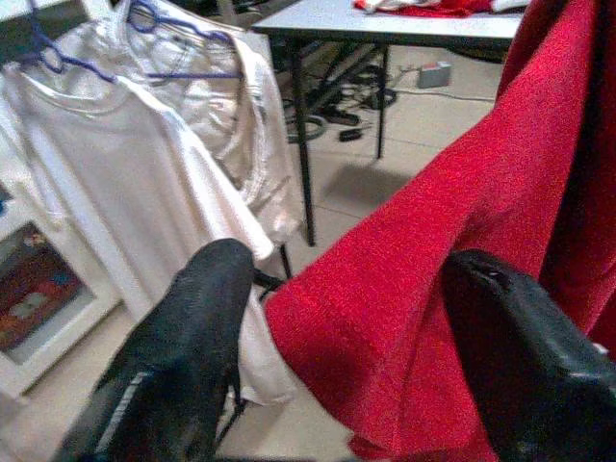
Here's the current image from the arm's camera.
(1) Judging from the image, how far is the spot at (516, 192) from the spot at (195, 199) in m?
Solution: 0.448 meters.
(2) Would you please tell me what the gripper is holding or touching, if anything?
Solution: The gripper appears to be touching red fabric with its right finger.
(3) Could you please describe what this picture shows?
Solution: A gripper with two dark fingers is in front of a large piece of red fabric, with white garments on blue hangers to the left and a table with cables on the floor beneath it in the background.
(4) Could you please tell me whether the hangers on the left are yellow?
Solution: No, they are blue.
